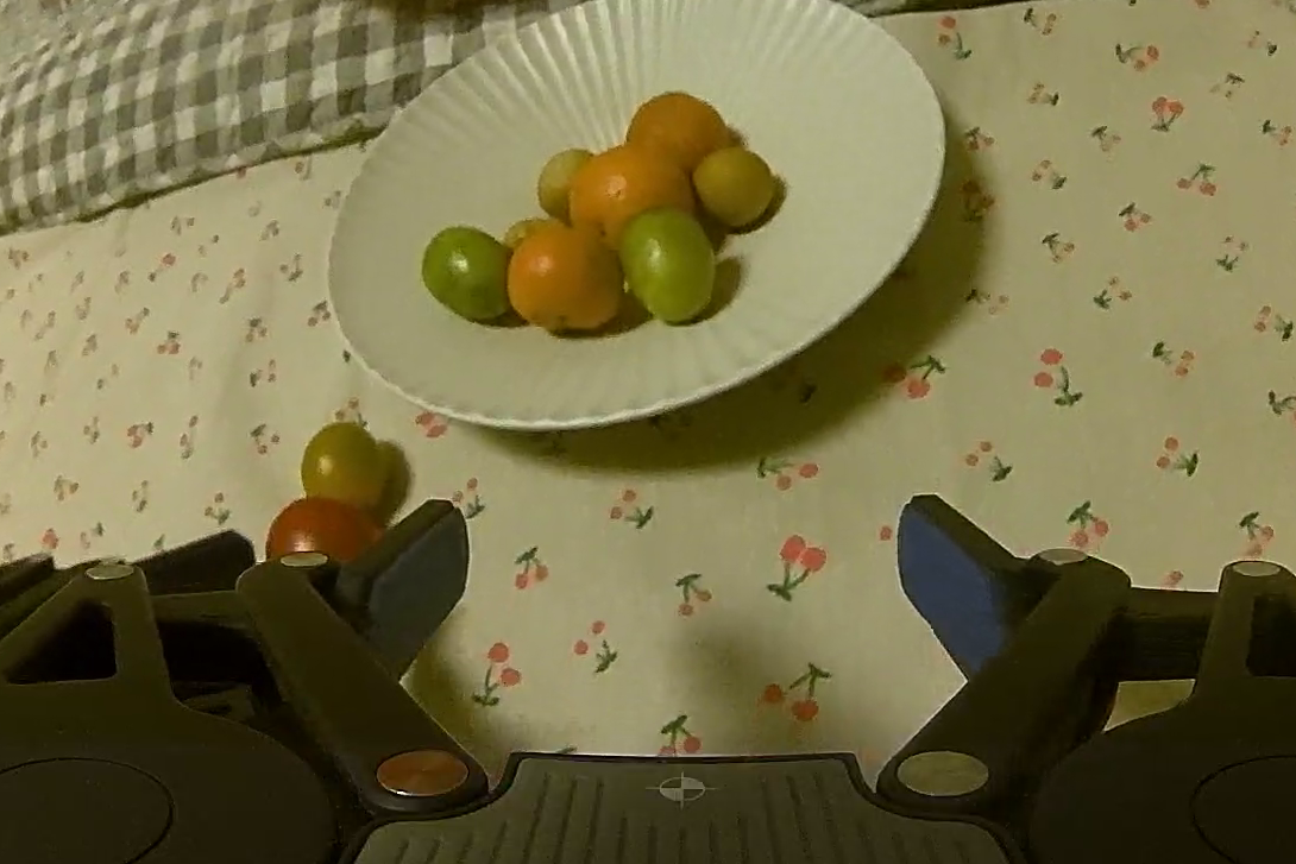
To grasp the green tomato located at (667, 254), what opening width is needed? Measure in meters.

It measures about 0.027 m.

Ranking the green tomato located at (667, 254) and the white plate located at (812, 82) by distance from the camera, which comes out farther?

It would be the white plate.

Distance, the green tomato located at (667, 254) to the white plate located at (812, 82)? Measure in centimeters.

That's roughly 10.0 cm.

